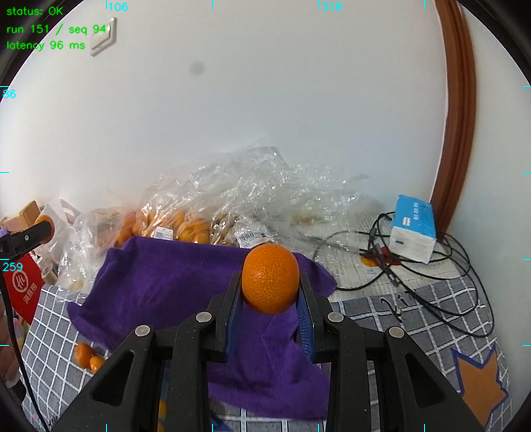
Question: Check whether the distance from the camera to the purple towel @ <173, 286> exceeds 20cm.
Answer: Yes

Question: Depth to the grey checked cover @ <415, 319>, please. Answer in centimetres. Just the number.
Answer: 21.4

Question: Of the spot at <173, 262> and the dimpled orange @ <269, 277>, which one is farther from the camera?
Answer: spot at <173, 262>

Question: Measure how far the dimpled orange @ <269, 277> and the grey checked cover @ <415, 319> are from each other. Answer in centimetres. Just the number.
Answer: 26.1

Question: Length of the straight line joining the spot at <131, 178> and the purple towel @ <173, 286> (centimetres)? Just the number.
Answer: 31.1

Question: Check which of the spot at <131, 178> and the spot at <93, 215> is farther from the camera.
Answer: spot at <131, 178>

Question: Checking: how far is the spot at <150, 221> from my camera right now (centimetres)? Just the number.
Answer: 38.4

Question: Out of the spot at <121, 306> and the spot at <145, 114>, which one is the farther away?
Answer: spot at <145, 114>

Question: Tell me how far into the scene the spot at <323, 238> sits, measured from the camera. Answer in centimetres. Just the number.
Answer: 35.5

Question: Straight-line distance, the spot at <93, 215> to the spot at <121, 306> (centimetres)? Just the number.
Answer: 24.0

